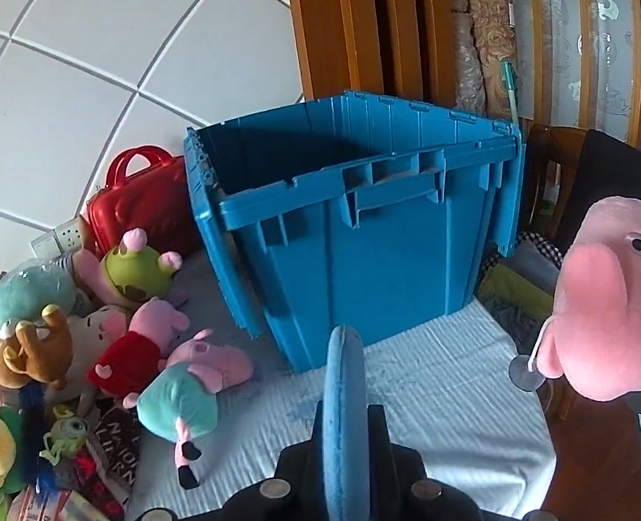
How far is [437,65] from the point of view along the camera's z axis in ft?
3.543

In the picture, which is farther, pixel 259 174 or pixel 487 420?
pixel 259 174

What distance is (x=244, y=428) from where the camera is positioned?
1.596ft

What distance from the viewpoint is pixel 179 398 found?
1.463 ft

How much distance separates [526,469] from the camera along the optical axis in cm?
35.7

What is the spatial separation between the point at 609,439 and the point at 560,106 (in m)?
1.341

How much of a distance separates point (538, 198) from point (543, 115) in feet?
1.378

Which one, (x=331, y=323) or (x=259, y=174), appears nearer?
(x=331, y=323)

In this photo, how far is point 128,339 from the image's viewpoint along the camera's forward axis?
1.755 feet

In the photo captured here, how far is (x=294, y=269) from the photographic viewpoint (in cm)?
44.7

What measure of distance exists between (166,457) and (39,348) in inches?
10.09

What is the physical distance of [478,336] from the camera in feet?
1.846

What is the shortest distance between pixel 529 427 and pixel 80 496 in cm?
58.7

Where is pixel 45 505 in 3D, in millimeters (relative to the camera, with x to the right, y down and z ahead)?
(-381, 303, 331)

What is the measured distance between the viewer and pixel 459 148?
43.2cm

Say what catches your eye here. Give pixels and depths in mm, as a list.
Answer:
- pale ribbed cloth [447,395]: 479 mm
- flat blue toy [343,426]: 77 mm
- open blue crate [366,221]: 450 mm
- red toy case [140,202]: 800 mm

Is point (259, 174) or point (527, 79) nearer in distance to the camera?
point (259, 174)

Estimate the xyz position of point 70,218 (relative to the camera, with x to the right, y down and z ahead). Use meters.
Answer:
(-0.693, -0.141, 0.899)
